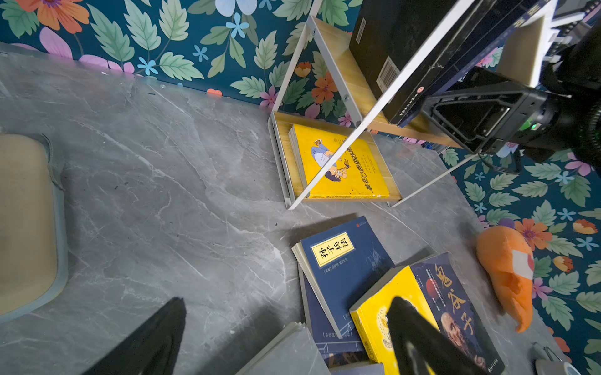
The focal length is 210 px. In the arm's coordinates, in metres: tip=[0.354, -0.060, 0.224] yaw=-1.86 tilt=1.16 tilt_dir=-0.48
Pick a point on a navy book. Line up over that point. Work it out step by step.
Navy book: pixel (330, 345)
Where the gripper would land: (214, 343)
Error right in the image: about 0.143 m
Error up in the image: about -0.002 m
Image right, in the arm's axes = (cos(yaw), sin(yaw)) = (cos(-1.86), sin(-1.86)) = (-0.285, -0.958)
Image up, in the arm's axes = (-sin(yaw), cos(yaw)) = (0.958, -0.285)
Move = error right * image right + error up * image up = 0.143 * (-0.285, -0.958) + (-0.002) * (0.958, -0.285) = (-0.043, -0.136) m
Goal = tip + move = (0.354, -0.060) + (-0.043, -0.136) = (0.311, -0.196) m
Distance to move = sqrt((-0.043)^2 + (-0.136)^2) = 0.143 m
Already lined up (within 0.02 m)? 0.143 >= 0.02, so no
